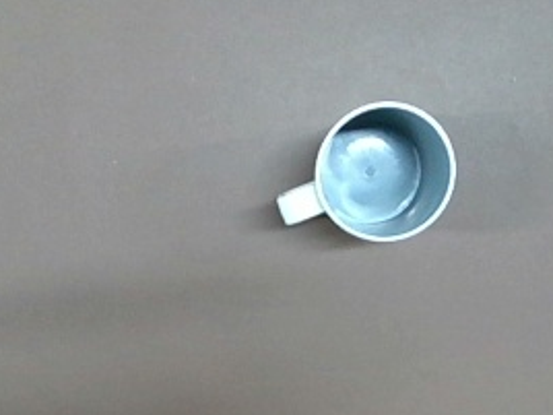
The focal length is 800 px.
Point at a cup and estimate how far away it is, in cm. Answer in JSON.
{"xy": [382, 182], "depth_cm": 56.0}
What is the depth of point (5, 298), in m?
0.586
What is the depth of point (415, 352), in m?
0.591
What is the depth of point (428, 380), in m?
0.595
